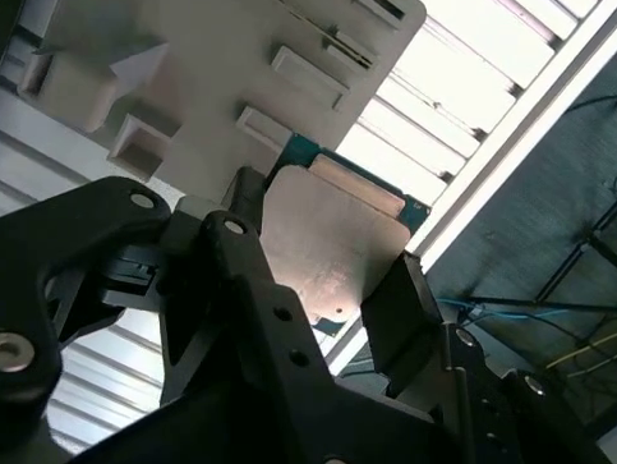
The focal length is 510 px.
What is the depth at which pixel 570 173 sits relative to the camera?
1289 millimetres

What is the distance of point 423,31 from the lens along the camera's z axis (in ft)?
1.196

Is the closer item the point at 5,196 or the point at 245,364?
the point at 245,364

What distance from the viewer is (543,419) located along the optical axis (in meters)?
0.101

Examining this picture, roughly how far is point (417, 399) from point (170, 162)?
1.064 feet

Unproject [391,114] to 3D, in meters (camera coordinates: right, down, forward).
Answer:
(0.062, -0.088, 0.388)

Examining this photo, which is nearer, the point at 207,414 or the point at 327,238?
the point at 207,414

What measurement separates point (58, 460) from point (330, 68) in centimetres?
34.1

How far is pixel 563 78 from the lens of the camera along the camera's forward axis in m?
0.381

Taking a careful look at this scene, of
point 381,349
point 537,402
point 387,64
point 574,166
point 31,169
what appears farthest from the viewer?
point 574,166

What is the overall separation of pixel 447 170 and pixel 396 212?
286 mm

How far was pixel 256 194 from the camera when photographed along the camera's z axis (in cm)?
13.3

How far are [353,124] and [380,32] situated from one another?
0.065 metres

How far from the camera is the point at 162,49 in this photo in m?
0.352

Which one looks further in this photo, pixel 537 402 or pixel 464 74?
pixel 464 74

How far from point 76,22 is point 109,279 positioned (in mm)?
316

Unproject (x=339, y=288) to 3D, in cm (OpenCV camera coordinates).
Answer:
(0.9, 1.7, 14.9)

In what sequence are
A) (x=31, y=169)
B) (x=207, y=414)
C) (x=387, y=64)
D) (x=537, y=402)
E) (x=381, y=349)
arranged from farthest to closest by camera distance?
1. (x=31, y=169)
2. (x=387, y=64)
3. (x=381, y=349)
4. (x=537, y=402)
5. (x=207, y=414)

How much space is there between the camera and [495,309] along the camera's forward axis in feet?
4.492

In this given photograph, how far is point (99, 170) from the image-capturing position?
1.301 feet

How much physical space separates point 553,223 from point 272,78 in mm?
1185

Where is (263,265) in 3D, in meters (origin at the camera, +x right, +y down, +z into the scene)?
(-0.009, 0.007, 0.101)

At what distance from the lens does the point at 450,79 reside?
1.246 feet
